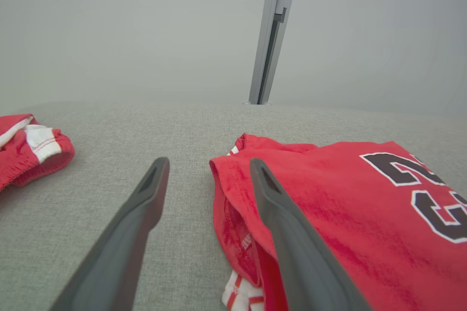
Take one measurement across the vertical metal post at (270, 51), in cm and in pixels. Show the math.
True size ≈ 6.7 cm
Edge pixels: (256, 49), (279, 53)
Apparent size = √((279 - 256)² + (53 - 49)²) = 23 px
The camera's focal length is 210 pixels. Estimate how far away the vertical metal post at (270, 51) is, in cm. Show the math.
Depth = focal length × true size / apparent size = 210 × 6.7 / 23 = 61.2 cm
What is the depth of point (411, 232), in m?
0.135
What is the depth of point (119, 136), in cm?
27.9
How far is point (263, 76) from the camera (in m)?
0.643
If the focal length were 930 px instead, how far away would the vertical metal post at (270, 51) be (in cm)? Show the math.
Depth = focal length × true size / apparent size = 930 × 6.7 / 23 = 270.9 cm
